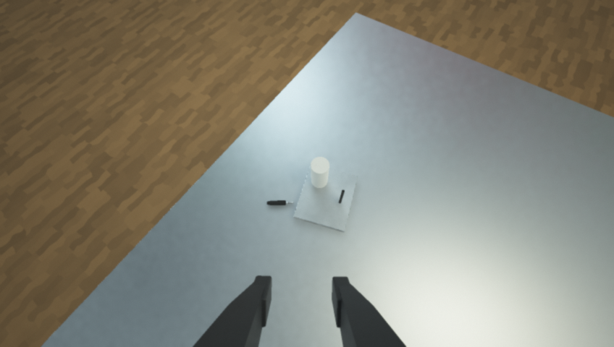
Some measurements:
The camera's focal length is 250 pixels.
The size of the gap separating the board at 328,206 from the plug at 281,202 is 0.8 centimeters.
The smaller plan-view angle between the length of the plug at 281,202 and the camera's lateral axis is 0°.
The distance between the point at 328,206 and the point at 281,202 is 8.1 centimeters.
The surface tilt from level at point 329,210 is 0°.
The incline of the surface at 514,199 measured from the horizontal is 0°.
